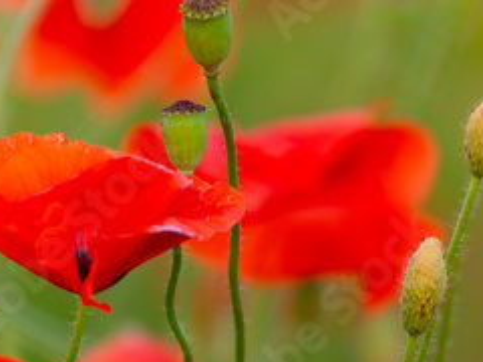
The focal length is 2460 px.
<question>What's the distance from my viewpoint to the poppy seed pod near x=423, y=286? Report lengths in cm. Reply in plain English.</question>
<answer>It's about 43.3 centimetres away.</answer>
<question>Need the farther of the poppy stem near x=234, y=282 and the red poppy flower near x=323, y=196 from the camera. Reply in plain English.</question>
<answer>Probably the red poppy flower.</answer>
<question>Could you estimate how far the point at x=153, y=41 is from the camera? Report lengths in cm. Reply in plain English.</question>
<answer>Its depth is about 71.8 centimetres.</answer>
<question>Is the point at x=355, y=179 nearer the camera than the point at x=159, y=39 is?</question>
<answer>yes</answer>
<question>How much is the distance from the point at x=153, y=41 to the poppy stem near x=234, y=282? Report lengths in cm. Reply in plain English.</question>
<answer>The distance is about 27.8 centimetres.</answer>
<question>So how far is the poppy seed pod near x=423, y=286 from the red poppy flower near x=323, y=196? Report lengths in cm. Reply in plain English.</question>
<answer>About 16.2 centimetres, straight-line.</answer>
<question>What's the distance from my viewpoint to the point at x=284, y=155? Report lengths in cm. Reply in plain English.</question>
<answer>Maybe 57.4 centimetres.</answer>
